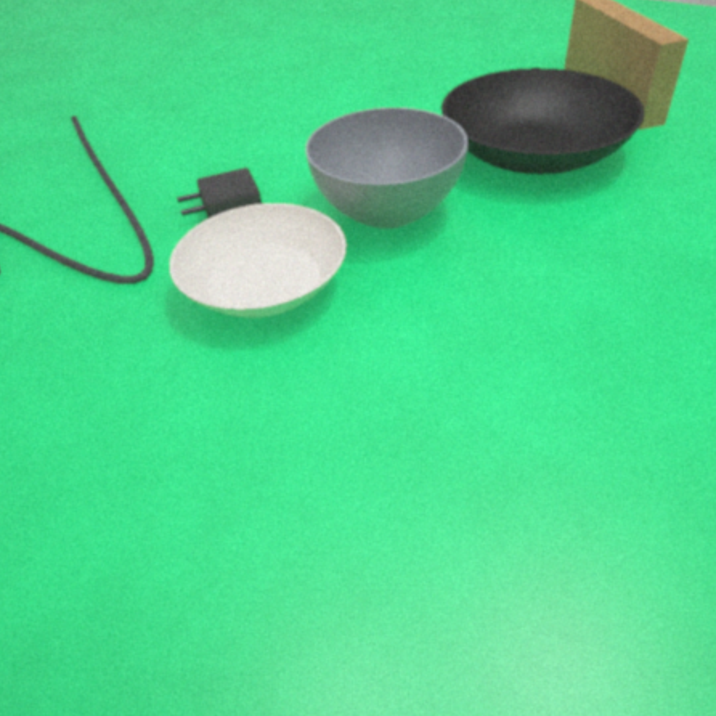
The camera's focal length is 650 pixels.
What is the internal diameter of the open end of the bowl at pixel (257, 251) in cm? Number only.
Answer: 10
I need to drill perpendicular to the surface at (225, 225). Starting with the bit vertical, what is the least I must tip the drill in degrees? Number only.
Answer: 56
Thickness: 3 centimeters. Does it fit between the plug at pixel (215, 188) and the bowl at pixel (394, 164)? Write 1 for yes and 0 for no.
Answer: 1
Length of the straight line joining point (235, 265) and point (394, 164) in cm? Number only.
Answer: 15
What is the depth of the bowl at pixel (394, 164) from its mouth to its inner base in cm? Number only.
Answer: 5
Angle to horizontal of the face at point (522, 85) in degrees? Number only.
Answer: 57
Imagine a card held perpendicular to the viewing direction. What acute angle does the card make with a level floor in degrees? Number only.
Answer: 45
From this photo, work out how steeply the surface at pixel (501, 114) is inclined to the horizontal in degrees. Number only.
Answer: 34
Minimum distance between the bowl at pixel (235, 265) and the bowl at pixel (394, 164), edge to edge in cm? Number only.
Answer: 1
